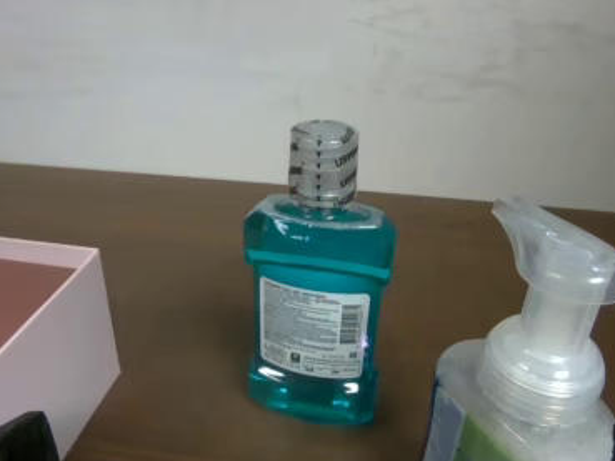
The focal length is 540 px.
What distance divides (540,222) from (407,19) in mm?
412

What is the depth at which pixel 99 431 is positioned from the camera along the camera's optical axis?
1.012 feet

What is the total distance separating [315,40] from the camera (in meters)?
0.559

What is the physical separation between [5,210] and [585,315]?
0.553m

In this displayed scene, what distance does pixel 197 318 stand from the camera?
0.407 meters

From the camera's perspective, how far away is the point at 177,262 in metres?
0.477

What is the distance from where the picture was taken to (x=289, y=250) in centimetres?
26.3

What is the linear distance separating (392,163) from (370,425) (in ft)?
1.165

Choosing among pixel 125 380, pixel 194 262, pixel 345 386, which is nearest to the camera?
pixel 345 386

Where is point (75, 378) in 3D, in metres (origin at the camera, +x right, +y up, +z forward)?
(-0.125, -0.080, 0.291)

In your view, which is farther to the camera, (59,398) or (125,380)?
(125,380)

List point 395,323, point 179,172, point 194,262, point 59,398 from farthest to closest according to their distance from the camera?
1. point 179,172
2. point 194,262
3. point 395,323
4. point 59,398

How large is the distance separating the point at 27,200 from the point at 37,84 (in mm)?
139

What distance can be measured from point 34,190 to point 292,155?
0.460 meters

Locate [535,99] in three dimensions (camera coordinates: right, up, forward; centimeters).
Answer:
(23.8, 13.7, 56.0)

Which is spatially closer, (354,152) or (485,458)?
(485,458)

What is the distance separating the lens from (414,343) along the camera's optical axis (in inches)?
15.32

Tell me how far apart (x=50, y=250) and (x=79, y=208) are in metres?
0.272

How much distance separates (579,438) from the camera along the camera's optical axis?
0.599 feet

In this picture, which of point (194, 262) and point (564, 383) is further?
point (194, 262)

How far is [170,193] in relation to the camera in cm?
60.6

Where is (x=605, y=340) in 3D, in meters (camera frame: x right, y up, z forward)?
(0.226, -0.083, 0.401)

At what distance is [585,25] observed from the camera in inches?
20.52
